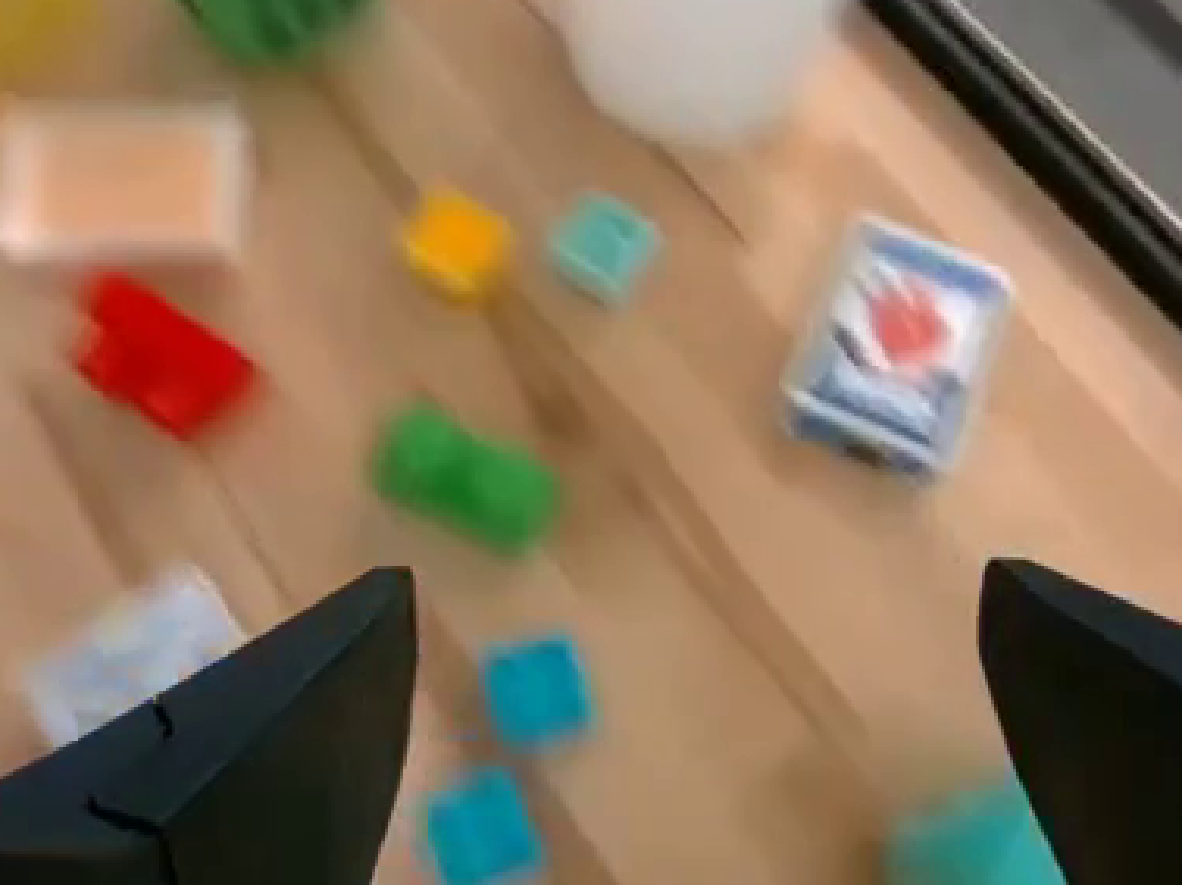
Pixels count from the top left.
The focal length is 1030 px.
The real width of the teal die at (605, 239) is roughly 1.5 in.
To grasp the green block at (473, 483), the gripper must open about 1.3 in.
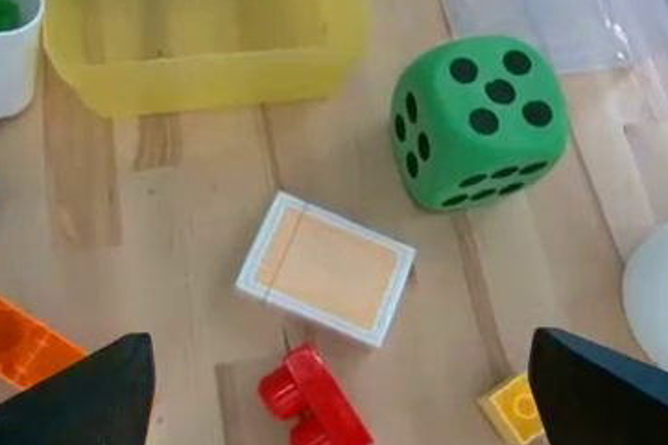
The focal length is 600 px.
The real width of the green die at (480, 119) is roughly 4.0 in.
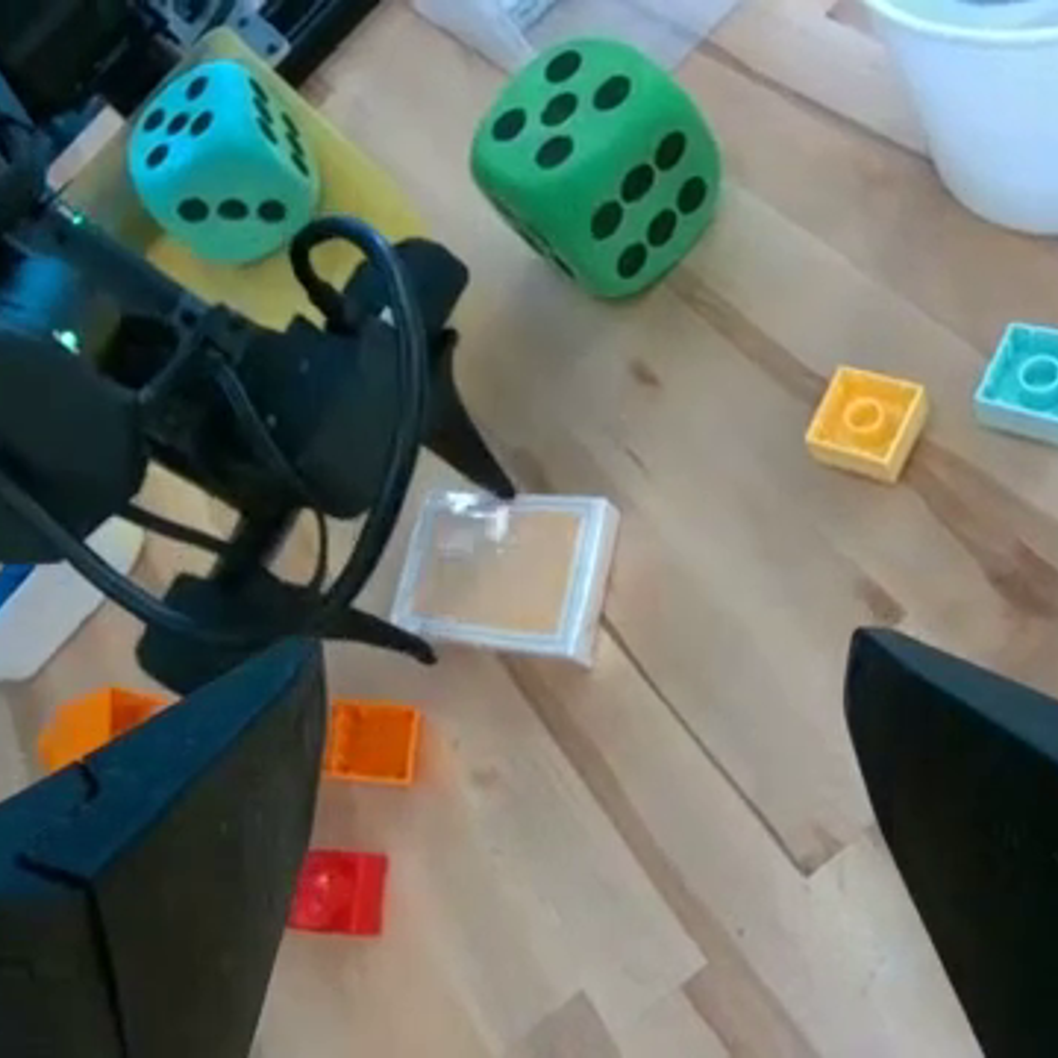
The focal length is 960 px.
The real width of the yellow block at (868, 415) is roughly 1.4 in.
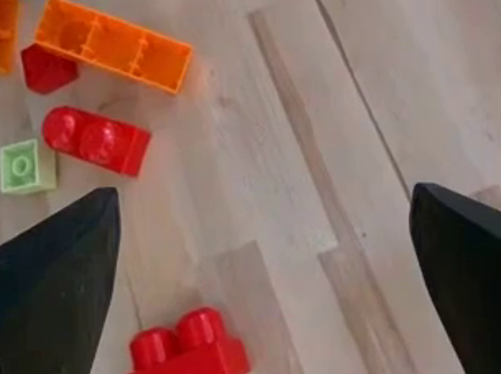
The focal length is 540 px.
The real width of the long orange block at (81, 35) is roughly 1.3 in.
